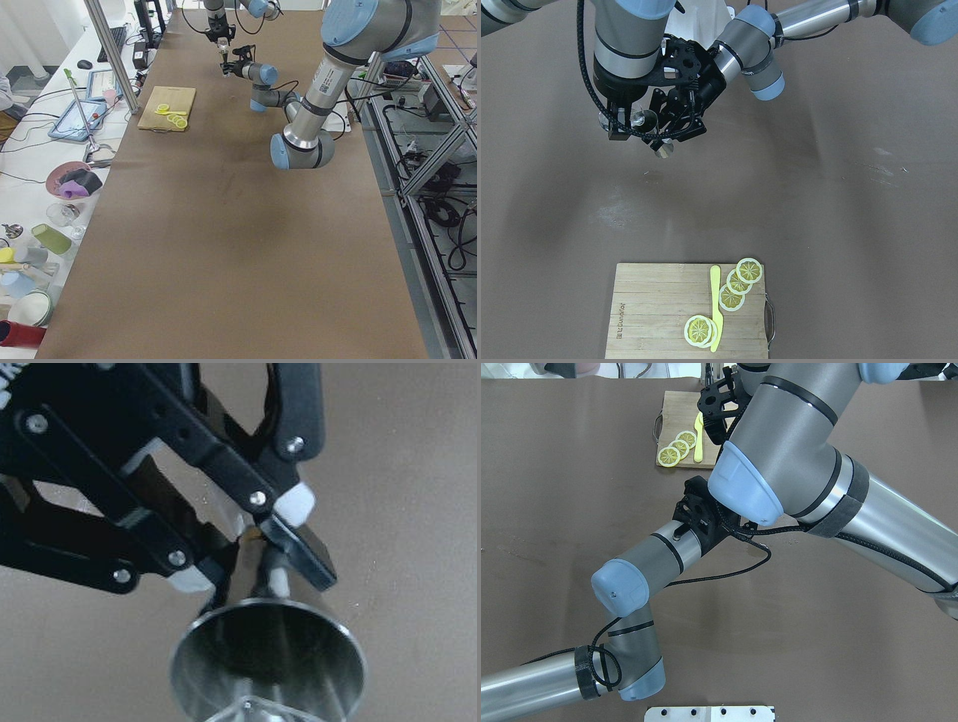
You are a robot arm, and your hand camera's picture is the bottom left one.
closer to camera (the surface at <310, 600> vs the surface at <290, 480>): The surface at <310, 600>.
the surface at <80, 654> or the surface at <235, 456> nearer camera: The surface at <235, 456>.
d(the surface at <80, 654>, the steel measuring cup at pixel <267, 644>): 13.8 in.
